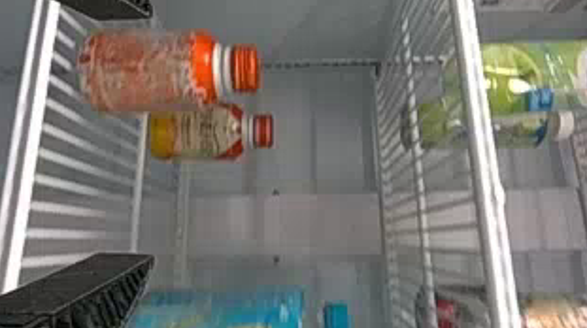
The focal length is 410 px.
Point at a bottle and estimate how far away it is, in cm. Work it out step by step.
Location: (151, 72)
Endpoints: (80, 73), (257, 63)
Apparent span = √((257 − 80)² + (73 − 63)²) = 177 px
Physical span ≈ 13.1 cm
Distance from the camera = focal length × physical span / apparent span = 410 × 13.1 / 177 = 30.3 cm
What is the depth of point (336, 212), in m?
0.568
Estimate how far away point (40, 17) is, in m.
0.275
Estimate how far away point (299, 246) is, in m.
0.557
